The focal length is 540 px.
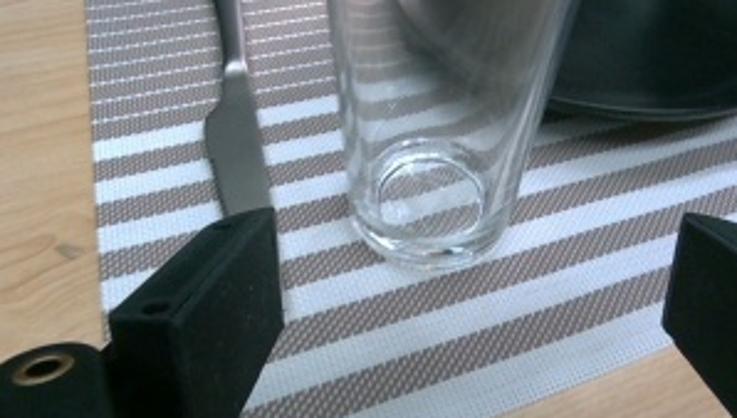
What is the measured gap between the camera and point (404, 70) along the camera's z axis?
0.124 metres

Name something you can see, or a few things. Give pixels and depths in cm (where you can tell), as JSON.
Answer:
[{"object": "striped placemat", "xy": [668, 179], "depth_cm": 20.2}, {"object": "clear empty glass", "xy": [436, 117]}, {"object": "knife", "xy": [238, 129], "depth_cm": 21.8}, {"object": "black plate", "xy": [693, 30], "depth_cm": 25.6}]

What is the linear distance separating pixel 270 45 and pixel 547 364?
0.191 m

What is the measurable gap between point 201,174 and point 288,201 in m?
0.036

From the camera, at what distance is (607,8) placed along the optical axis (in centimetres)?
27.3

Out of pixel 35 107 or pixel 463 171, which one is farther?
pixel 35 107

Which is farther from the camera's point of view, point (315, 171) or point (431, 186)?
point (315, 171)

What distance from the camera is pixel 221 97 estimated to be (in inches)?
9.09

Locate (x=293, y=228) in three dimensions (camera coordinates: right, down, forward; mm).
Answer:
(-26, 7, 190)

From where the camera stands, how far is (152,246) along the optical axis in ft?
0.614

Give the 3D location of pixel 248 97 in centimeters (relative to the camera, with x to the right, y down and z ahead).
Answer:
(-4.8, -4.6, 22.9)

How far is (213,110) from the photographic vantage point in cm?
22.6

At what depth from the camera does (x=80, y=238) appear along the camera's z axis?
19.0cm

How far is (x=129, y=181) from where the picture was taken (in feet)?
0.677

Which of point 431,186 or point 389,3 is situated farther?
point 431,186

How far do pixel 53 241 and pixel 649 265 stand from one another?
0.664 ft

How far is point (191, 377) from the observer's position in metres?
0.070

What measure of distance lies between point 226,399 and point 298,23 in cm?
22.9
